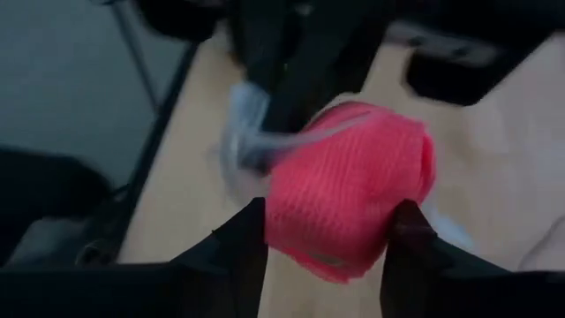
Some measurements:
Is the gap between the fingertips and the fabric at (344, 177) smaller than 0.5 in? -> No.
